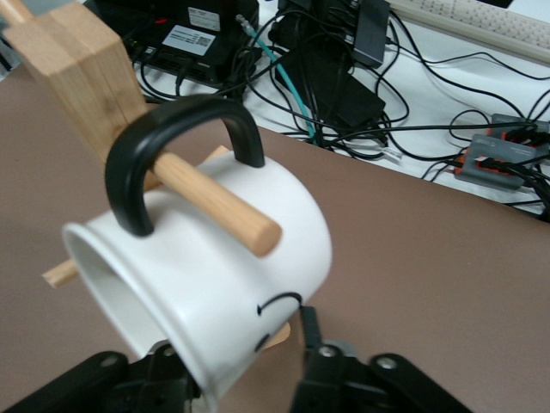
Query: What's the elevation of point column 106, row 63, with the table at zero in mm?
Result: 340
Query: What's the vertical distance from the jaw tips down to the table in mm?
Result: 235
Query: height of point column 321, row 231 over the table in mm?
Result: 283
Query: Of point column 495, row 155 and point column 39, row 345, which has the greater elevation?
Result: point column 495, row 155
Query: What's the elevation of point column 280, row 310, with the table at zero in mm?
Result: 280
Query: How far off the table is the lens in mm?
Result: 410
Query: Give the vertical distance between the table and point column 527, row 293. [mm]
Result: 0
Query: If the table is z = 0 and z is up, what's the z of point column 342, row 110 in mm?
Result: 28
